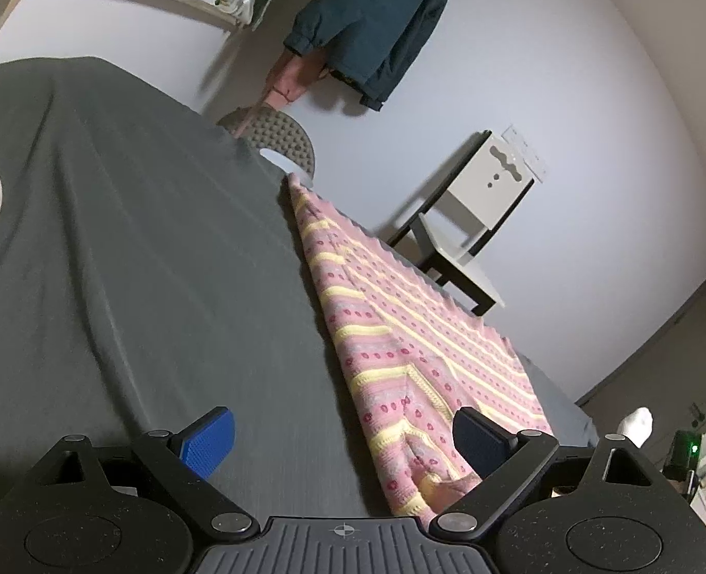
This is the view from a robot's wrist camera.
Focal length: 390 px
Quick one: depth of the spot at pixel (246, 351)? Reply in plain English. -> Estimated at 235 mm.
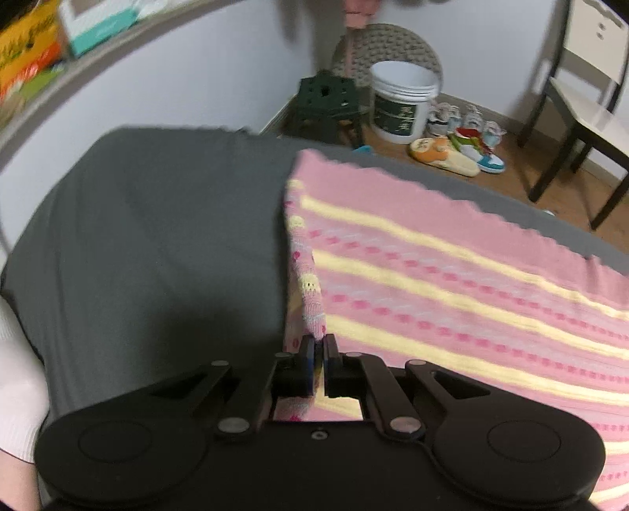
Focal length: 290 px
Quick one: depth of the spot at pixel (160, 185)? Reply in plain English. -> Estimated at 256 mm.
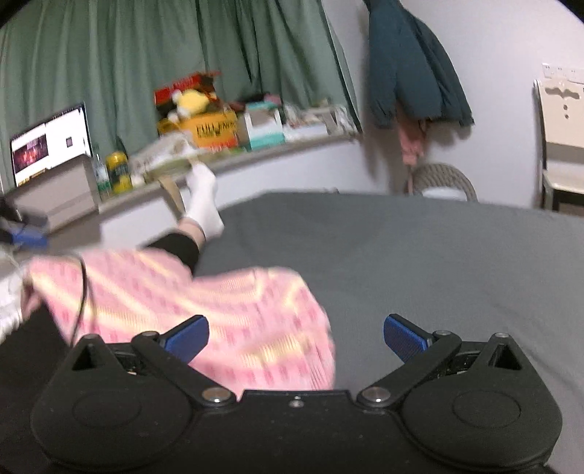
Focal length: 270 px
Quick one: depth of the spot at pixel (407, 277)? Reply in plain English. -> Estimated at 363 mm.
